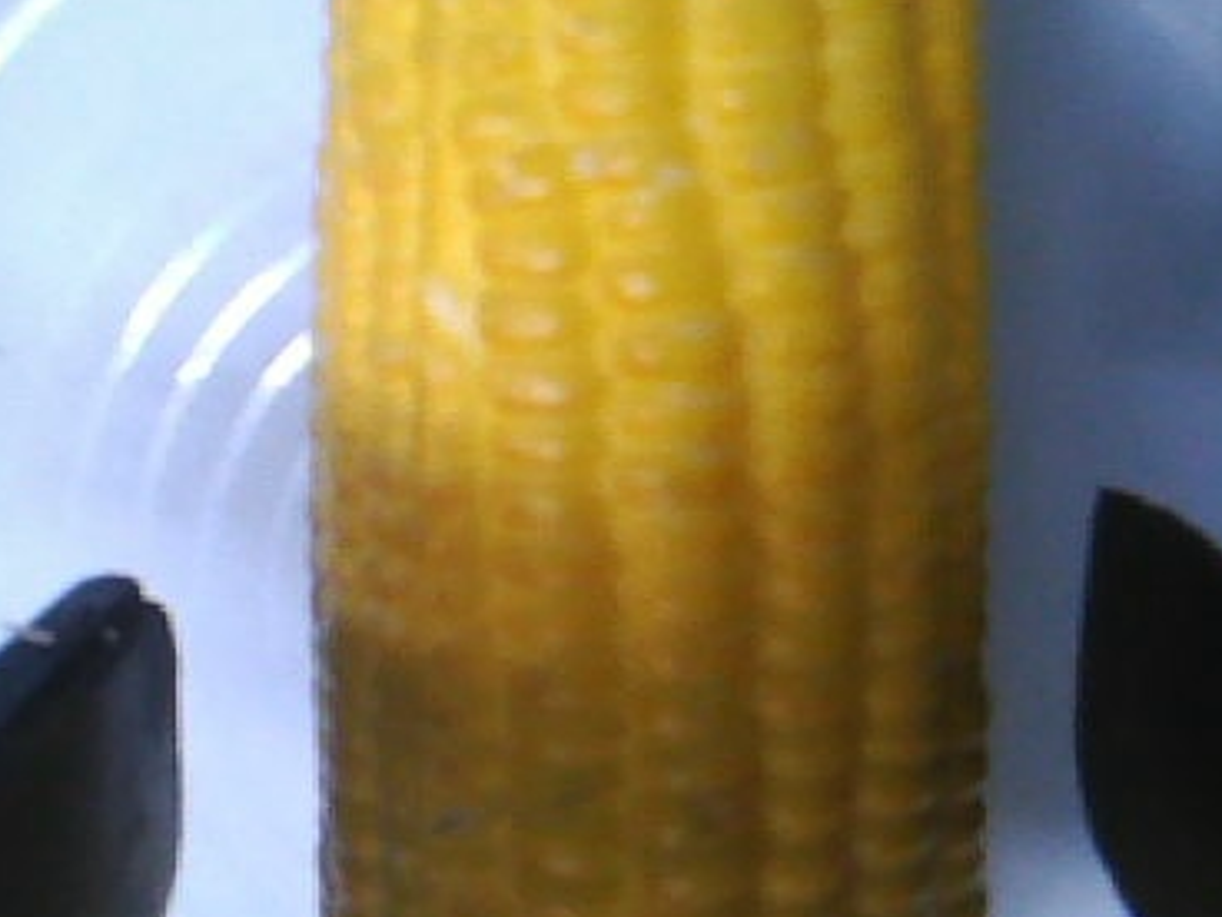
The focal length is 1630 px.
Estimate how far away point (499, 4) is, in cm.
9.7
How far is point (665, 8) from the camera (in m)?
0.095
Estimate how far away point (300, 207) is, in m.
0.154
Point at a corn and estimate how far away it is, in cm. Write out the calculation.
Position in the image: (652, 340)
Edges: (323, 275), (981, 275)
Span in the image = 981 - 323 = 658 px
Real span: about 4.2 cm
Distance from the camera = focal length * real span / span in the image = 1630 * 4.2 / 658 = 10.4 cm
